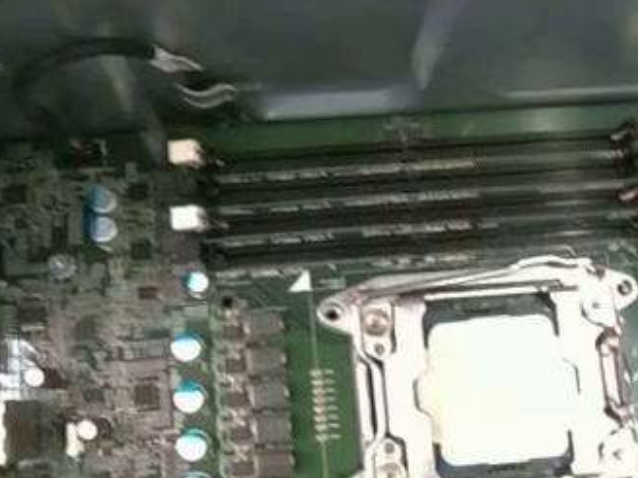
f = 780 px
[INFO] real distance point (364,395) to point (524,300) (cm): 6
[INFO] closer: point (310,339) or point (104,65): point (104,65)
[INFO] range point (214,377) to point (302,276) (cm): 4
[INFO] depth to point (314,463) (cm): 23
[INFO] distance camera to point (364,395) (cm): 23
